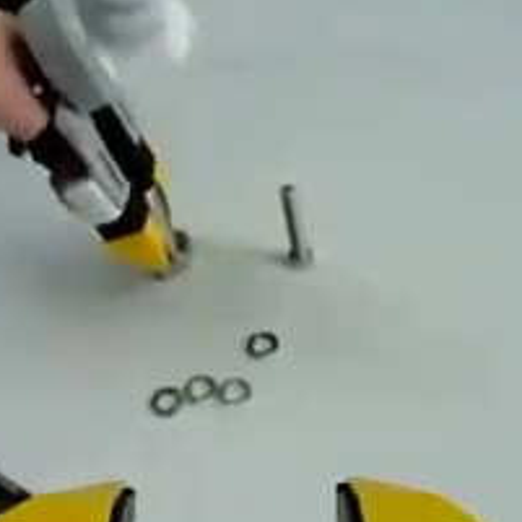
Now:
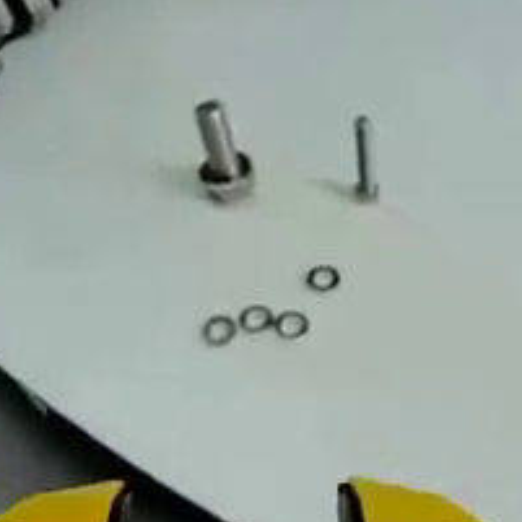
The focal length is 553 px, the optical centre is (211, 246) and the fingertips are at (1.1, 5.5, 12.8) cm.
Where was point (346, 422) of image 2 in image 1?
[301, 476]
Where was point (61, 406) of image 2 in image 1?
[25, 485]
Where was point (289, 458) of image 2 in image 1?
[246, 518]
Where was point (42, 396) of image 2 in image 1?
[8, 477]
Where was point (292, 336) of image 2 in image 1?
[236, 402]
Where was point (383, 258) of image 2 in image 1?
[322, 318]
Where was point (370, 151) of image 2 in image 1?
[299, 218]
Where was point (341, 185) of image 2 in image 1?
[274, 253]
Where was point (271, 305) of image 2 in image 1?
[214, 374]
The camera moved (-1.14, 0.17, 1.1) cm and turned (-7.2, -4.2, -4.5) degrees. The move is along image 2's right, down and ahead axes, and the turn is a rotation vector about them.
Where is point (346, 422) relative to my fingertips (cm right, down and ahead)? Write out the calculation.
Match in image 1: (301, 476)
Lens distortion: too large to triangulate
Depth ≈ 24.8 cm
Right of the camera ≈ 6.4 cm
Down from the camera ≈ 8.4 cm
Offset = (right, down, depth) − fingertips = (6.4, 8.4, 24.8) − (1.1, 5.5, 12.8) = (5.3, 2.9, 12.0) cm
Would the fingertips close on that exact spot? no
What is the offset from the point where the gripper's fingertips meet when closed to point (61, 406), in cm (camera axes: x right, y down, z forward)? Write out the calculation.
Match in image 1: (25, 485)
Lens distortion: too large to triangulate
Depth ≈ 29.1 cm
Right of the camera ≈ -8.4 cm
Down from the camera ≈ 8.9 cm
Offset = (right, down, depth) − fingertips = (-8.4, 8.9, 29.1) − (1.1, 5.5, 12.8) = (-9.5, 3.4, 16.3) cm
Would the fingertips close on that exact spot? no
